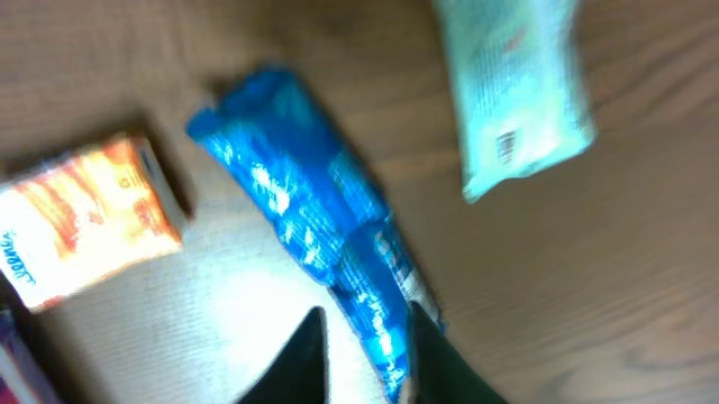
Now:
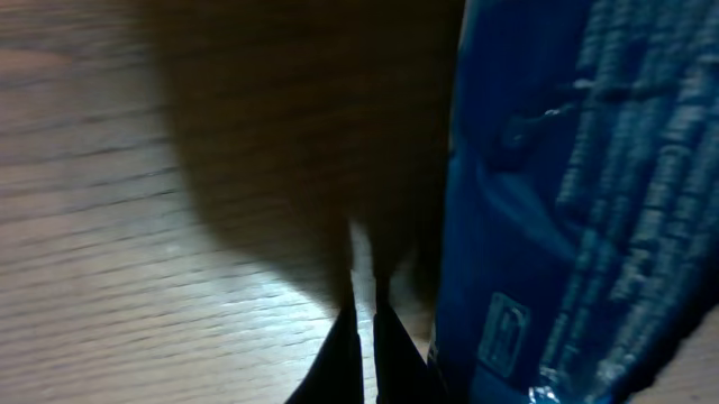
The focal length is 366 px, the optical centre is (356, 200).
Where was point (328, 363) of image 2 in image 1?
on the gripper
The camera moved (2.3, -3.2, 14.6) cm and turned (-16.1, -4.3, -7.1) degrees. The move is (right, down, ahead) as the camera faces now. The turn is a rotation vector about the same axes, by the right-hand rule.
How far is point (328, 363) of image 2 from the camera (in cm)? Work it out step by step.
In image 1: it moves with the camera, so can't triangulate
Estimated depth ≈ 6.4 cm
